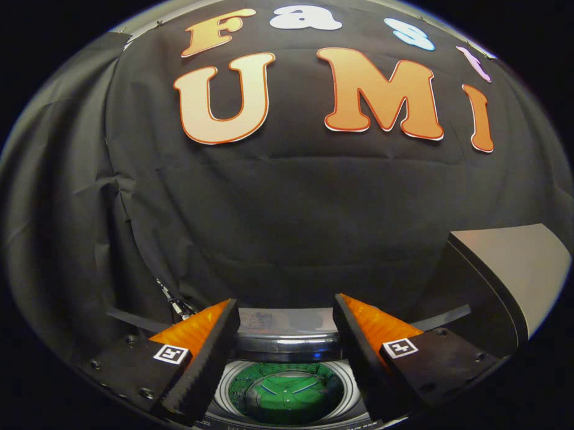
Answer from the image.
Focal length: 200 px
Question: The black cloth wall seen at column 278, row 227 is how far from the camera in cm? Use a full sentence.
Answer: Along the camera's viewing axis, the black cloth wall seen at column 278, row 227 is 56.3 cm out.

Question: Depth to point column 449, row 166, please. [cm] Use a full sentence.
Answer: The distance from the camera to point column 449, row 166 is 43.2 cm.

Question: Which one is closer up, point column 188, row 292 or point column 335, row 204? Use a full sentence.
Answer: Of point column 335, row 204 and point column 188, row 292, the one nearer the lens is point column 335, row 204.

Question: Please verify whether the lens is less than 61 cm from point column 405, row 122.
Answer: yes

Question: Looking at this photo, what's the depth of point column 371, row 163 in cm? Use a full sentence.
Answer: The camera is separated from point column 371, row 163 by 46.9 cm.

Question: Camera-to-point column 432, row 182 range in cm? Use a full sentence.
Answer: The estimated depth of point column 432, row 182 from the camera is 46.2 cm.

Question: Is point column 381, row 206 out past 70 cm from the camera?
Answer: no

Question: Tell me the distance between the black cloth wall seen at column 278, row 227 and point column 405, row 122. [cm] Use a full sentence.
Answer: The segment joining the black cloth wall seen at column 278, row 227 and point column 405, row 122 has a length of 49.8 cm.

